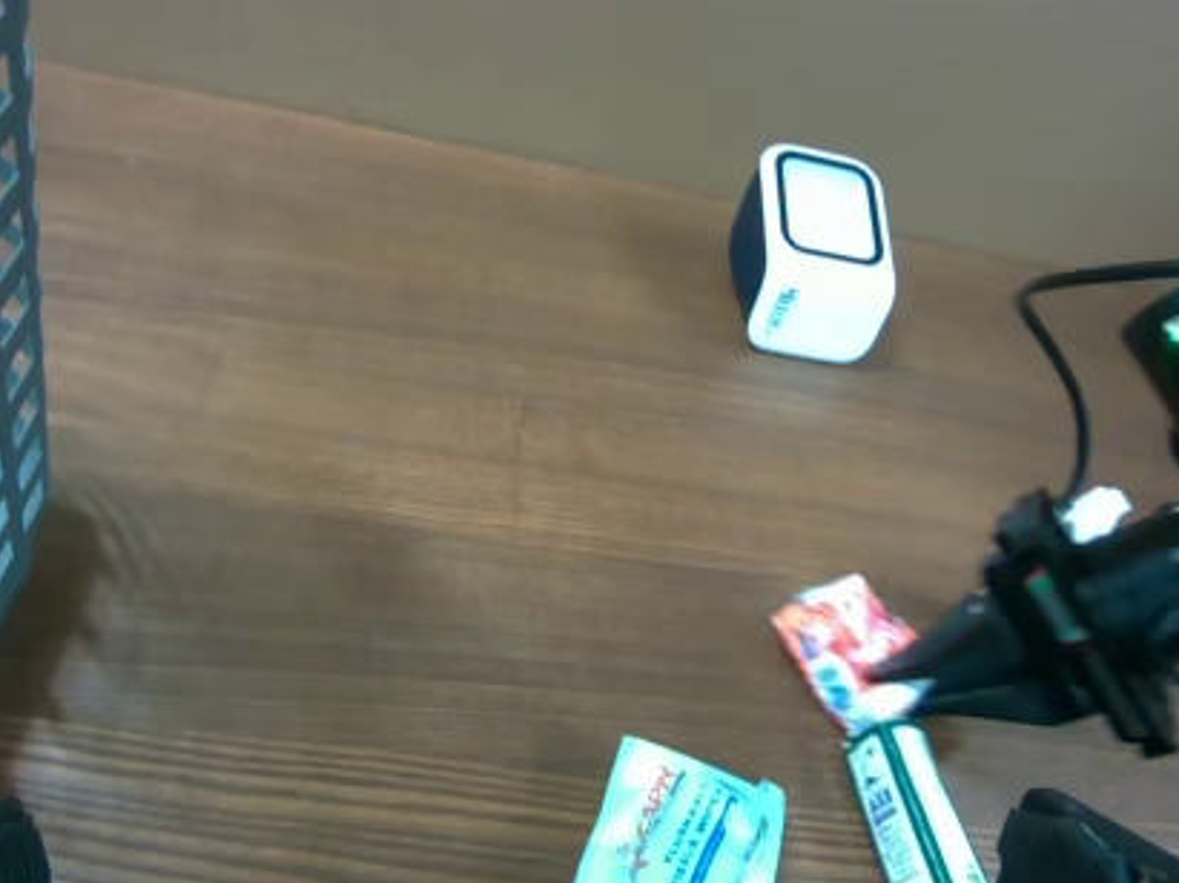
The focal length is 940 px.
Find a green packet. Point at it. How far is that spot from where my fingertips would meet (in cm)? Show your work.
Where the fingertips would meet: at (520, 845), depth ≈ 9.5 cm
Green packet: at (936, 875), depth ≈ 35.6 cm
Ahead = object depth − fingertip depth = 35.6 − 9.5 = 26.1 cm
Right of the fingertips ≈ 15.8 cm
Down from the fingertips ≈ 10.5 cm
Total distance = √(ahead² + right² + down²) = √(26.1² + 15.8² + 10.5²) = 32.3 cm
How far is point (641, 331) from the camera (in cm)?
59.5
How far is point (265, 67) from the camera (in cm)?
66.4
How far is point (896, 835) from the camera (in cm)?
37.3
